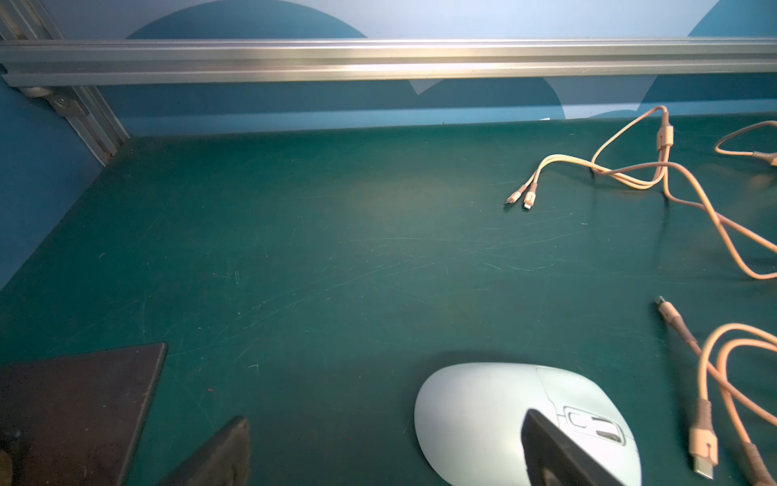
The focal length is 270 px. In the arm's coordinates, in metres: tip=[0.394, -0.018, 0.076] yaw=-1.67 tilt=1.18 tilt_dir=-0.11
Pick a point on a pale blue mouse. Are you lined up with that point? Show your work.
Pale blue mouse: at (504, 416)
Going straight down, the gripper lands at: (380, 453)
Offset right in the image ≈ 0.059 m
Offset up in the image ≈ 0.010 m
Image right, in the arm's axes = (cos(yaw), sin(yaw)) = (cos(-1.67), sin(-1.67)) = (-0.099, -0.995)
Image up, in the arm's axes = (-sin(yaw), cos(yaw)) = (0.995, -0.099)
Move = offset right × image right + offset up × image up = 0.059 × (-0.099, -0.995) + 0.010 × (0.995, -0.099) = (0.004, -0.060) m
Target = tip + move = (0.394, -0.018) + (0.004, -0.060) = (0.398, -0.078) m
Length of the move = √(0.004² + (-0.060)²) = 0.060 m
Lined up (within 0.02 m)? 0.060 ≥ 0.02, so no
